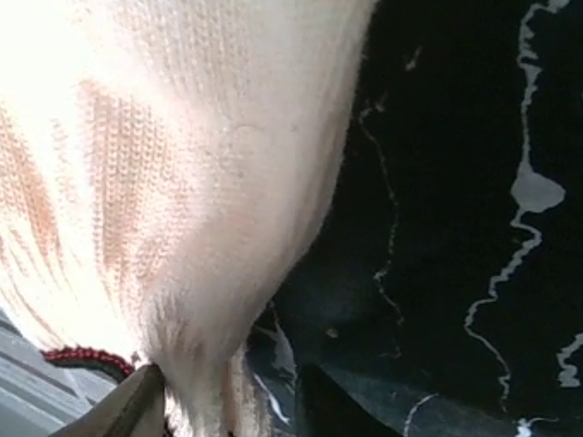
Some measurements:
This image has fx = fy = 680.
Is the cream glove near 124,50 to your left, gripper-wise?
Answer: Yes
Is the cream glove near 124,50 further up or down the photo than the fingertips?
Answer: Up
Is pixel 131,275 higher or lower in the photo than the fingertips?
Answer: Higher
